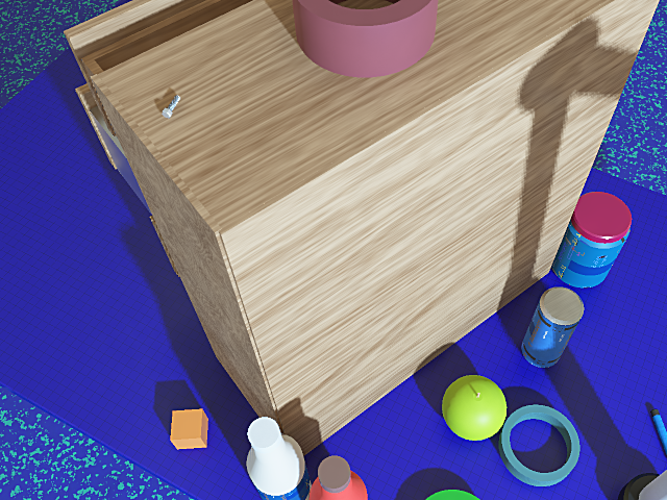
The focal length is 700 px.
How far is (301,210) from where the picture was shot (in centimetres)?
49.8

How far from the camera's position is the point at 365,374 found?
2.699 ft

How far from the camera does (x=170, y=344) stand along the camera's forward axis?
3.233 feet

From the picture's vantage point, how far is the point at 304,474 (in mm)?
772

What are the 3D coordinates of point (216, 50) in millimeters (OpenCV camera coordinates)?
(-91, -156, 555)

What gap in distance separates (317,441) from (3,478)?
43.61 inches

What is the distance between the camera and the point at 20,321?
101.7cm

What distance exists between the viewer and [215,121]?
0.51m

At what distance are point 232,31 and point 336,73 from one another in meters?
0.10

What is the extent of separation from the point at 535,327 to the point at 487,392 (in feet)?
0.34

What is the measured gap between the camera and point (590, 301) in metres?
0.99

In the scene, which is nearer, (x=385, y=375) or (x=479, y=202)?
(x=479, y=202)

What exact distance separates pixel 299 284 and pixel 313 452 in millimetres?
394

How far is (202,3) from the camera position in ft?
2.07

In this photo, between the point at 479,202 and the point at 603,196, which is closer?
the point at 479,202

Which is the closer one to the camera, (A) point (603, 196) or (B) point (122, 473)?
(A) point (603, 196)

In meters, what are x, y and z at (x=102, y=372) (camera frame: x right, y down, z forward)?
(-0.311, 0.165, 0.968)
